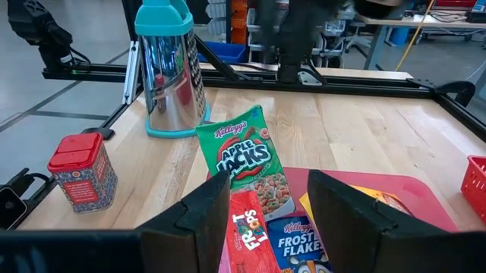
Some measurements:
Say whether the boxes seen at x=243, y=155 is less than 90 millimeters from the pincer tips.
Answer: no
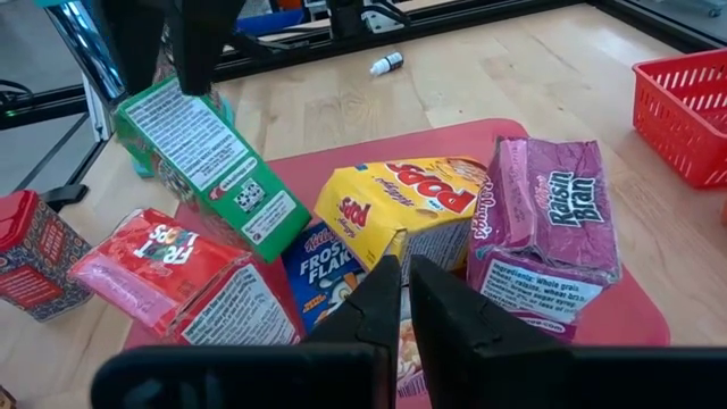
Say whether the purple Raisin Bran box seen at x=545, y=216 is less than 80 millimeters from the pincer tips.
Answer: yes
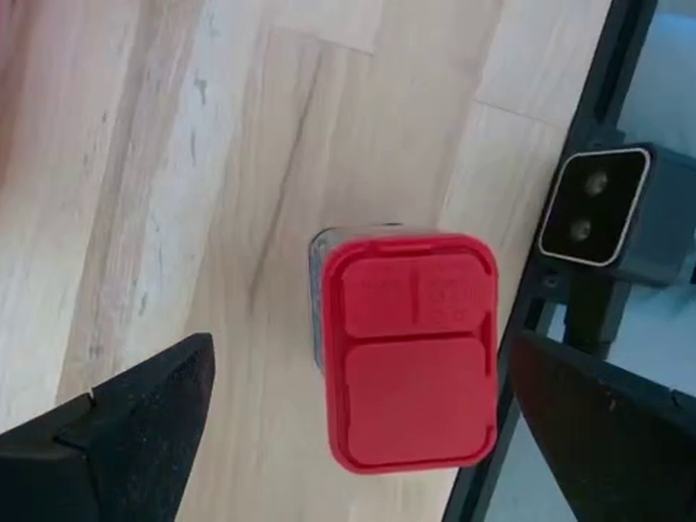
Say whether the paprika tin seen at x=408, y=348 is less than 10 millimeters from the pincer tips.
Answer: no
